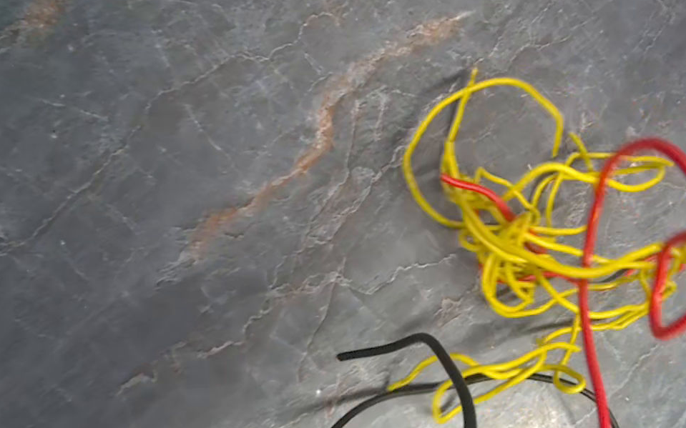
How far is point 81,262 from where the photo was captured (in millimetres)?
214

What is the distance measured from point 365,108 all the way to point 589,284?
0.142 metres

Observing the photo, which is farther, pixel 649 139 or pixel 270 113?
pixel 649 139

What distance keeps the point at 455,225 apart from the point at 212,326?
4.60 inches

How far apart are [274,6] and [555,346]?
204mm

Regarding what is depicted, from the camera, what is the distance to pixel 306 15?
0.247 meters

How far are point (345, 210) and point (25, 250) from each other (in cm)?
12.1

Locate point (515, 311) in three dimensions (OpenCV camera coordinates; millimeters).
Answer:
(87, 46, 228)

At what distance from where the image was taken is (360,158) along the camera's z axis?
0.236 meters

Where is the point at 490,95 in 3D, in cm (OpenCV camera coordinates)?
(7.8, -5.8, 25.2)

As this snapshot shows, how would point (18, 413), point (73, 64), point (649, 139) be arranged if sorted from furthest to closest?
point (649, 139) → point (73, 64) → point (18, 413)

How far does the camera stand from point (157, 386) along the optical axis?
20.7 centimetres

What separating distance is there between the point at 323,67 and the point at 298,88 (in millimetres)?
16

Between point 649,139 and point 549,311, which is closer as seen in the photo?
point 549,311

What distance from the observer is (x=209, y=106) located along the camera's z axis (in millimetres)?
232

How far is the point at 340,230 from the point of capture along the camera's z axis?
228 millimetres

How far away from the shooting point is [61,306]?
20.9 centimetres

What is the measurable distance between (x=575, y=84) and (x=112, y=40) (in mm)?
222

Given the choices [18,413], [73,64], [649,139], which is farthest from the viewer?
[649,139]

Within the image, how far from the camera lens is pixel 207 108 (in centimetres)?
23.2

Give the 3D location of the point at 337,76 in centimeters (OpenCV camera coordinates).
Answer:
(0.0, -5.9, 24.3)

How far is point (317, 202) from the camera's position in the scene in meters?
0.229

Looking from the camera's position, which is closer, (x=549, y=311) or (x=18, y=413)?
(x=18, y=413)
